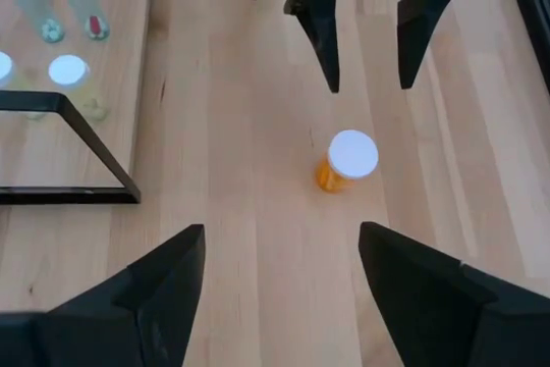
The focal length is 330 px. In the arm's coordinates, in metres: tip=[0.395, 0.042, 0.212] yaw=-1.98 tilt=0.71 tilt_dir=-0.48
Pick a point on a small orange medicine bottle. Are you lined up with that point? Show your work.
Small orange medicine bottle: pixel (348, 163)
Spot straight below the gripper: (252, 281)
Gap right in the picture ~ 0.080 m
Gap up in the picture ~ 0.097 m
Picture right, in the arm's axes = (cos(yaw), sin(yaw)) = (cos(-1.98), sin(-1.98)) = (-0.398, -0.917)
Picture up, in the arm's axes = (-sin(yaw), cos(yaw)) = (0.917, -0.398)
Move = gap right * picture right + gap up * picture up = 0.080 * (-0.398, -0.917) + 0.097 * (0.917, -0.398) = (0.057, -0.112) m
Goal = tip + move = (0.395, 0.042) + (0.057, -0.112) = (0.452, -0.070) m
Distance to move = sqrt(0.057**2 + (-0.112)**2) = 0.126 m
Lined up (within 0.02 m)? 0.126 >= 0.02, so no
